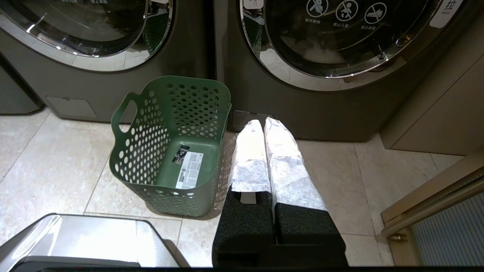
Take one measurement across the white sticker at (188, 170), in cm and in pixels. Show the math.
True span: about 6.9 cm
Edges: (181, 168), (198, 173)
Span in pixels = sqrt((198 - 181)^2 + (173 - 168)^2) = 18 px
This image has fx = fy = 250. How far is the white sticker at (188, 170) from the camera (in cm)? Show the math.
Depth = focal length * true span / span in pixels = 250 * 6.9 / 18 = 95.8 cm
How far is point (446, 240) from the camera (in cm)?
61.6
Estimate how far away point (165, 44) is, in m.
0.735
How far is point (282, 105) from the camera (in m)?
0.886
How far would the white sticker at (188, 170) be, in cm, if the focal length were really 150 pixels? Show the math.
Depth = focal length * true span / span in pixels = 150 * 6.9 / 18 = 57.5 cm
